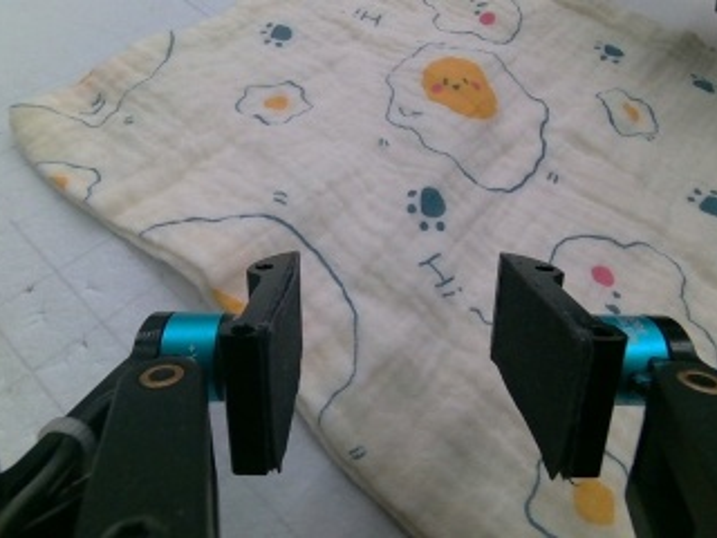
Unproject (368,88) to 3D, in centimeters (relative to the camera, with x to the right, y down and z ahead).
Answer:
(0.4, -7.8, 21.0)

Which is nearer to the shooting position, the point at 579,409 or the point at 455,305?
the point at 579,409

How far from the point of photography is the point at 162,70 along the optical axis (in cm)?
20.0

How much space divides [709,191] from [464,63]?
117mm

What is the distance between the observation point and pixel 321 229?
0.529 feet

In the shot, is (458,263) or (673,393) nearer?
(673,393)

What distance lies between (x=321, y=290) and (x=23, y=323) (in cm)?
8.2

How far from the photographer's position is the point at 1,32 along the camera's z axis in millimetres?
202

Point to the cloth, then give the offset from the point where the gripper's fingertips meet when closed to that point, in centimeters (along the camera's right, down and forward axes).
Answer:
(503,169), offset (4.8, -4.6, 7.6)

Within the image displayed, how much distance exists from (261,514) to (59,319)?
3.00 inches

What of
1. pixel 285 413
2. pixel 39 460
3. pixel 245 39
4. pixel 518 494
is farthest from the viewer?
pixel 245 39

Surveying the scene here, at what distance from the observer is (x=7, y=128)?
0.559ft

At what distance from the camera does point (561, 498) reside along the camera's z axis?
12.1 cm

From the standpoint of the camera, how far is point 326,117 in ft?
0.64

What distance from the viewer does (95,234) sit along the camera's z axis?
0.15m

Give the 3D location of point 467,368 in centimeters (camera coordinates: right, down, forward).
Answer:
(3.1, 2.8, 13.8)

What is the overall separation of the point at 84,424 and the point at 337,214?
11.3 centimetres

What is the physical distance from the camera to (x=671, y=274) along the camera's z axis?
169mm
